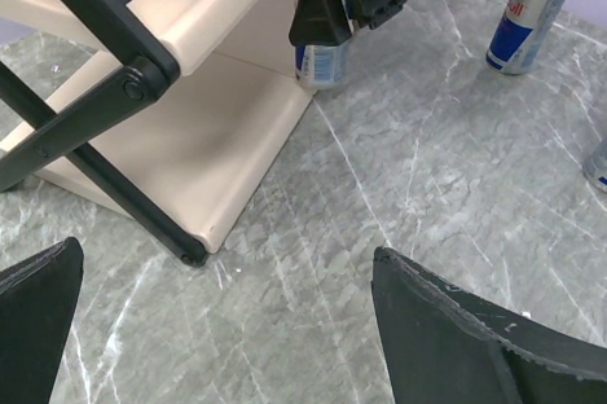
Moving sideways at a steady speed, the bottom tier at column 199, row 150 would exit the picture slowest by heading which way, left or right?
Right
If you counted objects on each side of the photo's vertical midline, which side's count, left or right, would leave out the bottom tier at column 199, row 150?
Right
